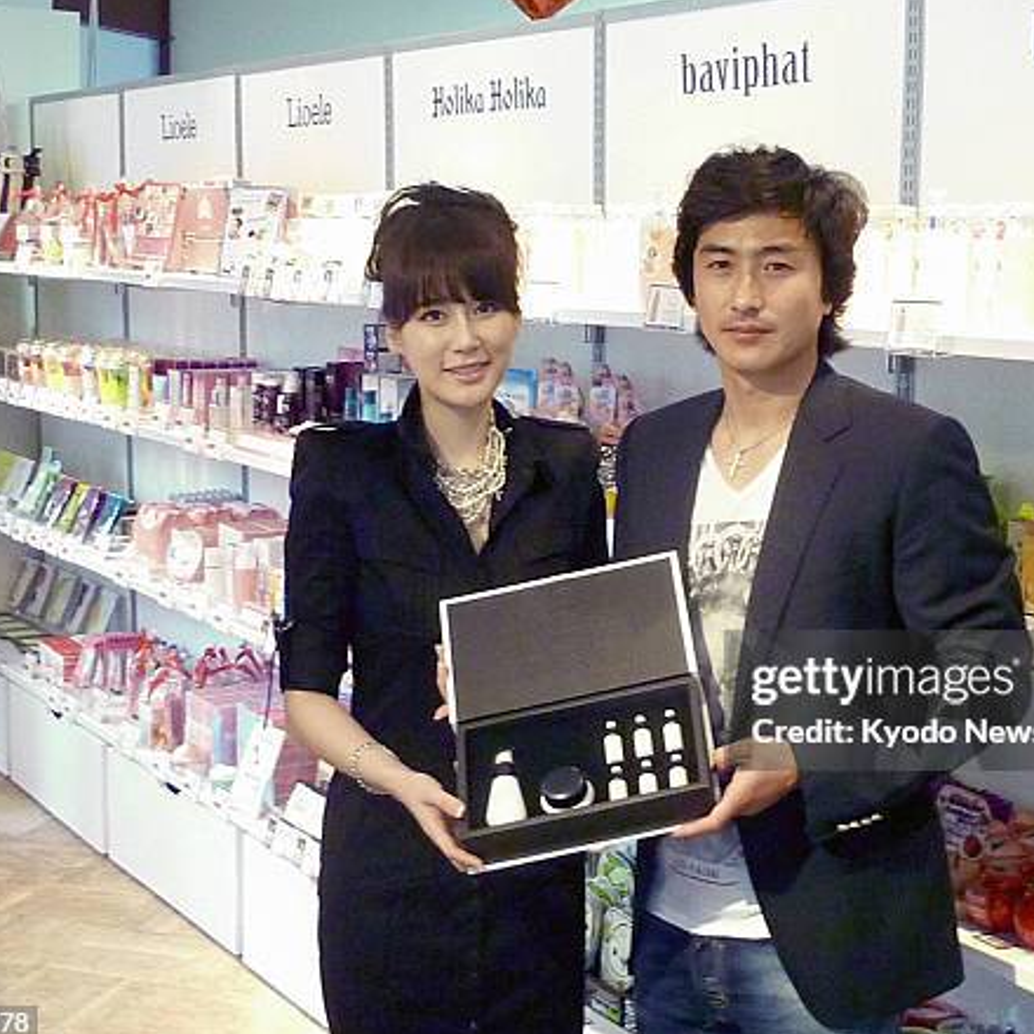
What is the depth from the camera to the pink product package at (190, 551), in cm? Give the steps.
Edges: (189, 526), (189, 583)
Actual size parallel to the image plane ~ 17.0 cm
Size in pixels = 583 - 526 = 57 px
Focal length ~ 1700 px
Distance = focal length * actual size / size in pixels = 1700 * 17.0 / 57 = 507.0 cm
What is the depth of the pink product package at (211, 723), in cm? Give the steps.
Edges: (213, 687), (209, 769)
Actual size parallel to the image plane ~ 23.7 cm
Size in pixels = sqrt((213 - 209)**2 + (769 - 687)**2) = 82 px
Distance = focal length * actual size / size in pixels = 1700 * 23.7 / 82 = 491.3 cm
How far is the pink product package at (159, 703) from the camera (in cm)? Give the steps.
Edges: (165, 665), (156, 750)
Actual size parallel to the image plane ~ 25.8 cm
Size in pixels = sqrt((165 - 156)**2 + (750 - 665)**2) = 85 px
Distance = focal length * actual size / size in pixels = 1700 * 25.8 / 85 = 516.0 cm
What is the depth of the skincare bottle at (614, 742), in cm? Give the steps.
Edges: (612, 720), (614, 765)
Actual size parallel to the image plane ~ 5.4 cm
Size in pixels = sqrt((614 - 612)**2 + (765 - 720)**2) = 45 px
Distance = focal length * actual size / size in pixels = 1700 * 5.4 / 45 = 204.0 cm
